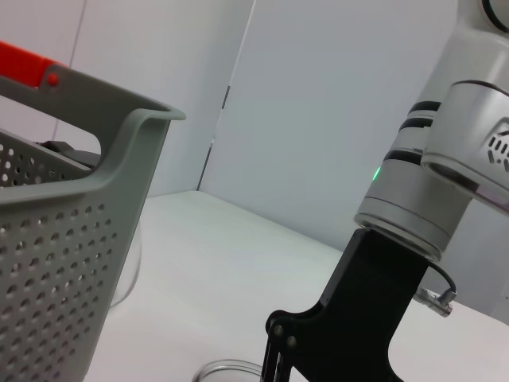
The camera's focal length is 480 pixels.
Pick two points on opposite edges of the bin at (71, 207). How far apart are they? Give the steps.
True span ~ 18.1 cm
Edges: (92, 77), (92, 356)
Apparent span = 356 - 77 = 279 px
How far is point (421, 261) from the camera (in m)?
0.28
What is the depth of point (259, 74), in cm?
85.2
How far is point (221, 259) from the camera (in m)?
0.61
